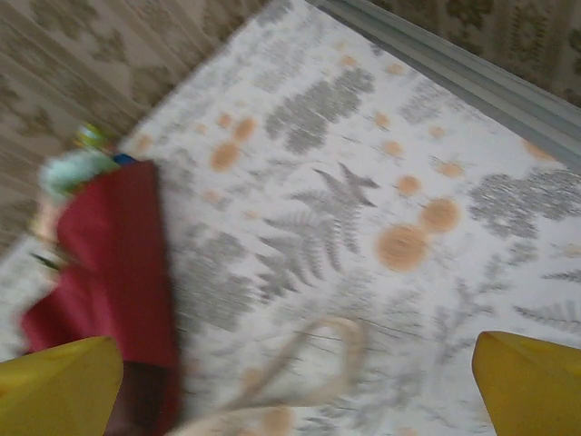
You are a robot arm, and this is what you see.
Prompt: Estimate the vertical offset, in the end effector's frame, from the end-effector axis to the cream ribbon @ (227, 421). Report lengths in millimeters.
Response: down by 218

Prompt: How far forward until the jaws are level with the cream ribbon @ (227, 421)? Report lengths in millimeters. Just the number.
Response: 133

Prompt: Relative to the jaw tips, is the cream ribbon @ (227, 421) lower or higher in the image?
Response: Lower.

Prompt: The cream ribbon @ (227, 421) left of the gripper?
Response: Yes.

